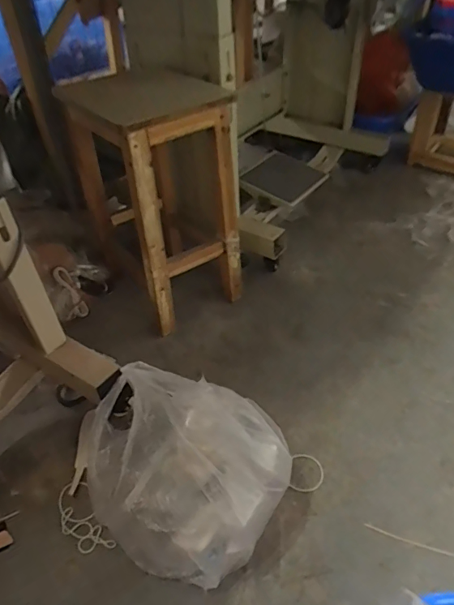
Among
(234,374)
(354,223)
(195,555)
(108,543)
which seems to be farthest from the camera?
(354,223)

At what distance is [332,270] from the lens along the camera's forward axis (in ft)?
3.894

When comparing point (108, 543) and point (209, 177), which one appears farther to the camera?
point (209, 177)

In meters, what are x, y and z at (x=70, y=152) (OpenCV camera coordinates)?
(-0.346, -0.330, 1.007)

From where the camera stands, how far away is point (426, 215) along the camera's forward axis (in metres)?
1.356

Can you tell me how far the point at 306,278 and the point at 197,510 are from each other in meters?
0.656

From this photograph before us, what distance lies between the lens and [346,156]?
1.592 meters

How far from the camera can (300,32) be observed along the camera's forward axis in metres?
1.377

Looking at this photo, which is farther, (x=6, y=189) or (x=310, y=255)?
(x=310, y=255)

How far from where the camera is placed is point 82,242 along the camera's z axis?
44.64 inches

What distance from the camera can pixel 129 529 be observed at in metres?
0.677

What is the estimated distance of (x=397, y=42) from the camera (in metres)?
1.436

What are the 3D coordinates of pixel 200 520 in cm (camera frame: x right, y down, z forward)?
(-4.0, 33.1, 69.5)

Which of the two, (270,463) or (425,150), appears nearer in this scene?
(270,463)

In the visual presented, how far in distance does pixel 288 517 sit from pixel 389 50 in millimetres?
1399

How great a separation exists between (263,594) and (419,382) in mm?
499

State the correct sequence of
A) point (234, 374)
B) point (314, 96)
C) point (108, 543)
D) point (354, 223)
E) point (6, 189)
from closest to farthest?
1. point (6, 189)
2. point (108, 543)
3. point (234, 374)
4. point (354, 223)
5. point (314, 96)

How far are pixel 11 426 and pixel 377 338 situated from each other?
0.779m

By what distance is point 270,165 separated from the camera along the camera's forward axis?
1475mm

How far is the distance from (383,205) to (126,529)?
3.731ft

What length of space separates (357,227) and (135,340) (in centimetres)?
71.1

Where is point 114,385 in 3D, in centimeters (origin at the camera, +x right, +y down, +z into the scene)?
(-19.3, 14.3, 78.5)

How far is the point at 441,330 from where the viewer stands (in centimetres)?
103.3
